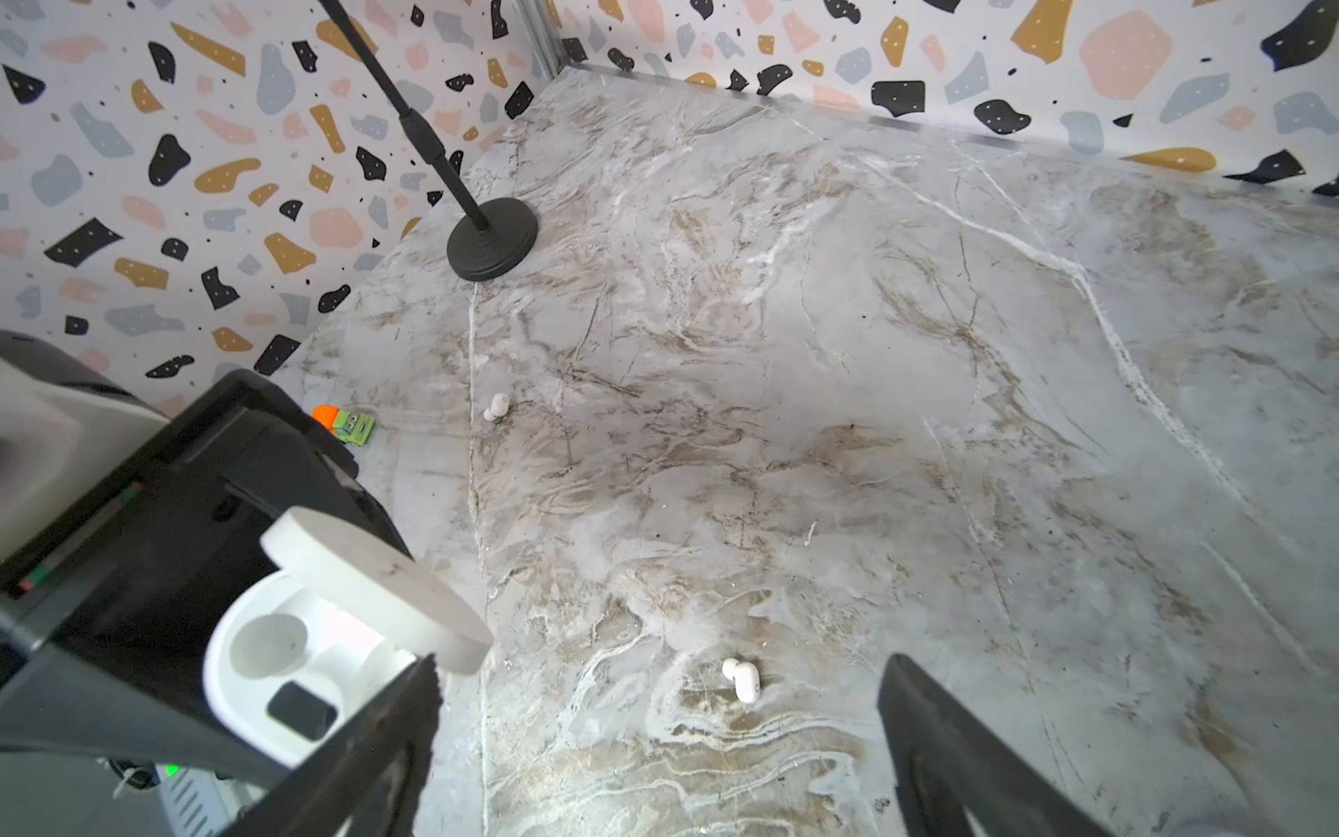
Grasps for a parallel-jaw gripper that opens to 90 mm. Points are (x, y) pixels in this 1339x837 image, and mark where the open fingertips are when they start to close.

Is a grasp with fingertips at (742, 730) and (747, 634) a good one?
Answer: Yes

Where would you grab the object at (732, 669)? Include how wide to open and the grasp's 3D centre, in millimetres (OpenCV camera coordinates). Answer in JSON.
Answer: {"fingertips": [[741, 638], [743, 723]], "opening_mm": 45, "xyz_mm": [53, 160, 303]}

